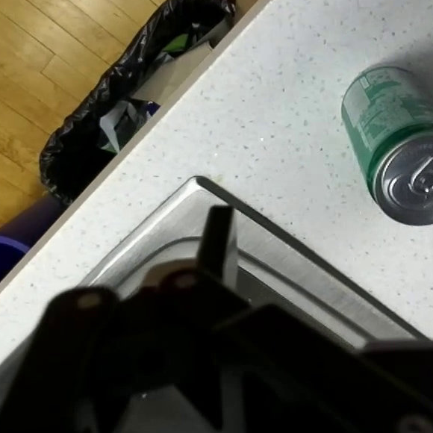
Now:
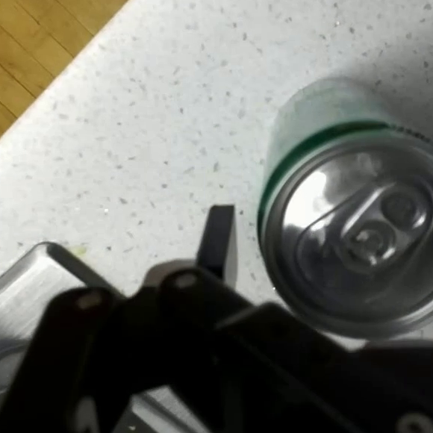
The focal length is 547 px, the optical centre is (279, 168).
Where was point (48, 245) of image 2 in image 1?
[198, 178]
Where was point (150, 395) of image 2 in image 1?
[265, 263]
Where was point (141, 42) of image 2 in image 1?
[258, 49]
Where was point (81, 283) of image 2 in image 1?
[220, 200]
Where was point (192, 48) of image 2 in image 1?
[290, 51]
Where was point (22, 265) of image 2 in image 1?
[181, 191]
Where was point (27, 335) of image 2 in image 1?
[186, 233]
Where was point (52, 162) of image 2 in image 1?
[200, 127]
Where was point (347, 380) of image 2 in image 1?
on the gripper
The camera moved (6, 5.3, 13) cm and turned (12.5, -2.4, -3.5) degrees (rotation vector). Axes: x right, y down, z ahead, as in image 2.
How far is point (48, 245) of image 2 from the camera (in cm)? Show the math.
In image 1: (198, 178)
Lens distortion: small
With the camera's turn undone = (198, 178) rotated by (-12.5, 2.4, 3.5) degrees = (215, 295)
Disparity in x = 215 − 48 = 167 px
Pixels from centre = 215 − 279 = -64 px
Depth = (focal length × move right − pixels from centre × move ahead) ÷ disparity = (547 × 6 − (-64) × 13) ÷ 167 = (3282 − (-832)) ÷ 167 = 4114 ÷ 167 = 24.6 cm
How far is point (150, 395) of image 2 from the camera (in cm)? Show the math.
In image 1: (265, 263)
Lens distortion: small
With the camera's turn undone = (265, 263) rotated by (-12.5, 2.4, 3.5) degrees = (278, 392)
Disparity in x = 278 − 150 = 128 px
Pixels from centre = 278 − 279 = -1 px
Depth = (focal length × move right − pixels from centre × move ahead) ÷ disparity = (547 × 6 − (-1) × 13) ÷ 128 = (3282 − (-13)) ÷ 128 = 3295 ÷ 128 = 25.7 cm
